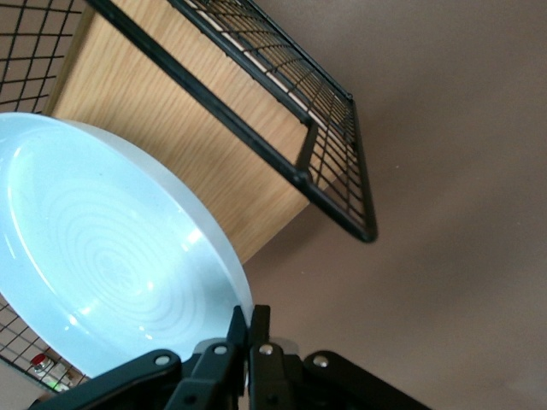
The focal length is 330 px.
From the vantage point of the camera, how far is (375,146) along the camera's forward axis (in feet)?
1.072

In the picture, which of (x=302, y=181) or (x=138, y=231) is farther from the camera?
(x=138, y=231)

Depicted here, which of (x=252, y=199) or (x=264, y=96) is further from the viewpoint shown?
(x=252, y=199)

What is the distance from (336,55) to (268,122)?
165 mm

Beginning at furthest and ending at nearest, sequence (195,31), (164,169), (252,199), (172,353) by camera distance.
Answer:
(252,199) > (195,31) > (164,169) > (172,353)

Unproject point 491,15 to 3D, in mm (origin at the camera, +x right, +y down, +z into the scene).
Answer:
(174, -154, 265)

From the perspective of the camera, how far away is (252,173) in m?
0.188

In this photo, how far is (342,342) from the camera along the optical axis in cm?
45.0

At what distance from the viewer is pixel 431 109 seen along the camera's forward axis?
0.303 metres

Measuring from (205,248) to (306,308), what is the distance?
31.5 centimetres

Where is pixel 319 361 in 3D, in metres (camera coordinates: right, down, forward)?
(0.014, 0.051, 0.108)

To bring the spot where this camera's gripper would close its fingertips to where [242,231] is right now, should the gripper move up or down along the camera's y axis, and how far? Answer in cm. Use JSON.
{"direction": "up", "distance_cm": 4.4}

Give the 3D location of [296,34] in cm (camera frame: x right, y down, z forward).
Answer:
(1.8, -15.4, 29.6)

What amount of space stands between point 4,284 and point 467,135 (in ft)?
1.238

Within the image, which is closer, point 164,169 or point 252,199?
point 164,169

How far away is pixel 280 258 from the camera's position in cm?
40.6

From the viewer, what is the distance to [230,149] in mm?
184

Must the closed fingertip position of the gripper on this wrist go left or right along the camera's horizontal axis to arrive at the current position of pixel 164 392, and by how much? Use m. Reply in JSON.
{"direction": "left", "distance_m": 0.025}

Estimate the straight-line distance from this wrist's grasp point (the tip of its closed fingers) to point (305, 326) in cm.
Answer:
30.7

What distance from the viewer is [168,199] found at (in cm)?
14.1

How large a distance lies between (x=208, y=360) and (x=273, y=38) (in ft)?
0.770

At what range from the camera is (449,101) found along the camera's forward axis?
29.8 cm

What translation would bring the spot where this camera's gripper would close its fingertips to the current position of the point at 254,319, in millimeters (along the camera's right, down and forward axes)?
(2, -11, -22)

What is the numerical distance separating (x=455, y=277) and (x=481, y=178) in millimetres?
120

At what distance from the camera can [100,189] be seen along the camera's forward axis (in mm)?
161

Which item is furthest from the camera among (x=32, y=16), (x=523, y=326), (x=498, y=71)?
(x=523, y=326)

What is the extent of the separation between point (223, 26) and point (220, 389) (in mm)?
154
